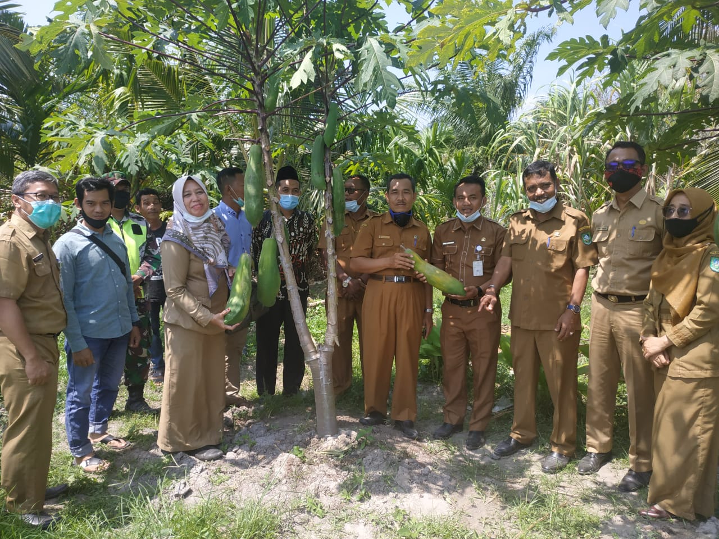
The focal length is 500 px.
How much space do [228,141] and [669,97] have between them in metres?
6.34

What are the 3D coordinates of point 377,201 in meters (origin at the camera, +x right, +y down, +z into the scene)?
(0.32, -1.18, 8.76)

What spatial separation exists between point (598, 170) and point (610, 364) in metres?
7.05

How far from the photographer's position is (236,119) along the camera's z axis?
8.35 m

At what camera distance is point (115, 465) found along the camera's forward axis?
3779 millimetres

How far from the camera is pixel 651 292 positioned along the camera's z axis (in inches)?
129

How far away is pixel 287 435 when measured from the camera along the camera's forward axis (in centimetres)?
397

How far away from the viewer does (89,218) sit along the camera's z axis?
3.76m

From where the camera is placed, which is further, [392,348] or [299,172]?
[299,172]

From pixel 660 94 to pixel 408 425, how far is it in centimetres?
690

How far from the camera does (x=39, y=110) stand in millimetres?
8297

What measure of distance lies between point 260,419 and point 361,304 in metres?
1.43

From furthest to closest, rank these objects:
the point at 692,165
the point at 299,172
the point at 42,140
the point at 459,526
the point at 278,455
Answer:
the point at 299,172
the point at 692,165
the point at 42,140
the point at 278,455
the point at 459,526

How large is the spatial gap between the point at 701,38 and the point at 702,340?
3437 mm

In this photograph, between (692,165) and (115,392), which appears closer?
(115,392)

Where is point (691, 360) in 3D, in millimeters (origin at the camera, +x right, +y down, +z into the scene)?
(1989, 546, 3002)

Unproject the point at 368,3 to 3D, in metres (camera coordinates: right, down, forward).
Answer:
(0.07, -1.92, 3.62)

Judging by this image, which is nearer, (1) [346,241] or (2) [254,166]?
(2) [254,166]

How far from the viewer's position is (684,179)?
822 centimetres

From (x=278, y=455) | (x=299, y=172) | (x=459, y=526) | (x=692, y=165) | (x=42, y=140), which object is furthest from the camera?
(x=299, y=172)

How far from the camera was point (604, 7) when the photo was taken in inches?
95.3

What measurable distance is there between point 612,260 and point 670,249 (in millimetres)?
418

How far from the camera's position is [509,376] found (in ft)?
17.9
